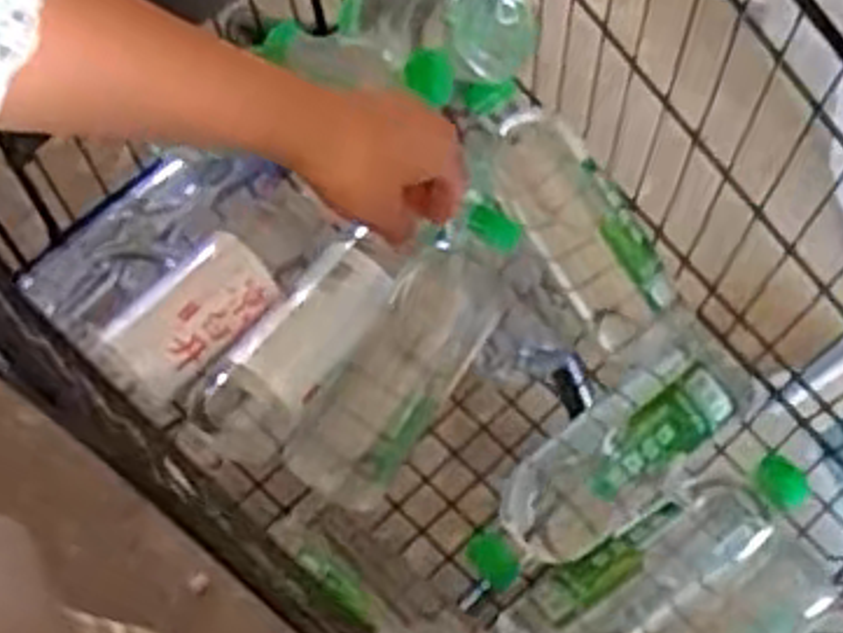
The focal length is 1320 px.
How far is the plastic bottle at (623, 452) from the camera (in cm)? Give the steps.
Edge pixels: (719, 352), (485, 587)
Actual span: about 20.1 cm
Apparent span = sqrt((719 - 485)^2 + (587 - 352)^2) = 332 px
Depth = focal length * actual span / apparent span = 1320 * 20.1 / 332 = 79.9 cm
